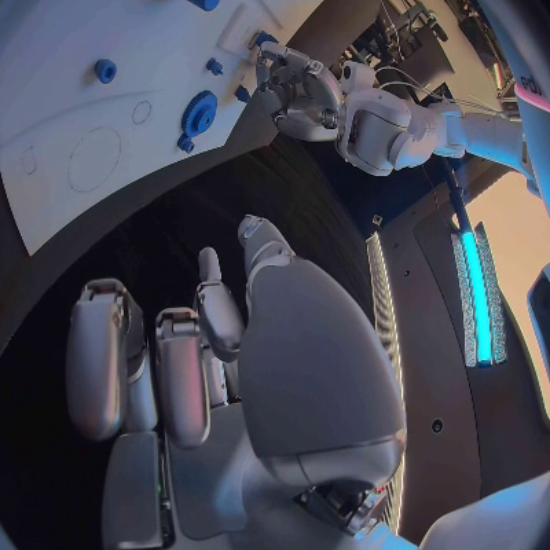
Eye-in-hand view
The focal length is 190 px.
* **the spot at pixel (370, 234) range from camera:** 8 feet
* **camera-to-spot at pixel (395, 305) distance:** 6 feet
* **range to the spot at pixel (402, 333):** 5 feet
